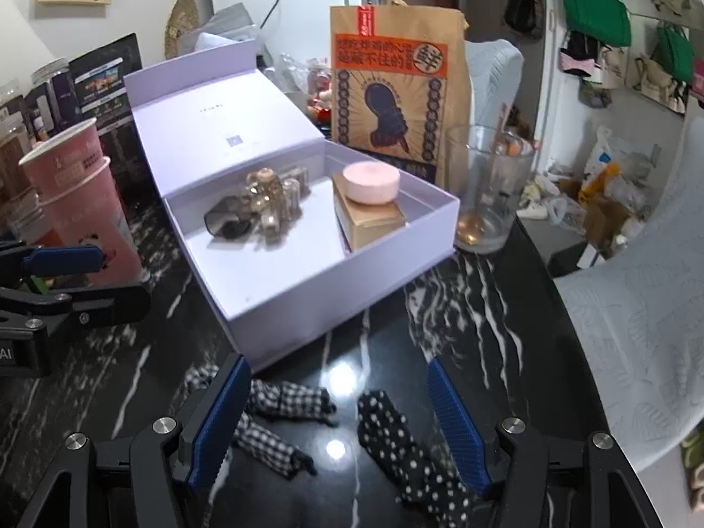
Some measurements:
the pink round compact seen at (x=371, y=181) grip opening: 4 cm
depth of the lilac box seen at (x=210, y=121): 39 cm
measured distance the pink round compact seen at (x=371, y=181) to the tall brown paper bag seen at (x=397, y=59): 16 cm
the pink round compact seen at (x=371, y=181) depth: 26 cm
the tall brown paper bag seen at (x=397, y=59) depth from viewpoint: 30 cm
